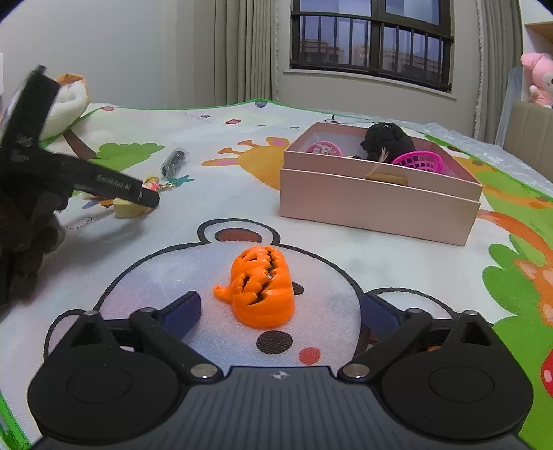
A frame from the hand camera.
Input: With respect to the orange pumpkin, where is the pink box at (377, 201) in depth from the camera: closer or farther?
Output: Farther.
Input: Measured against the orange pumpkin, does the pink box at (377, 201) sit left or right in the frame?
Output: Right.
Input: On screen, is the pink box at (377, 201) positioned down or up compared with the orange pumpkin?
Output: Up.
Input: Is the orange pumpkin narrow enough relative to a 0.02 m gripper opening?
Output: Nope.
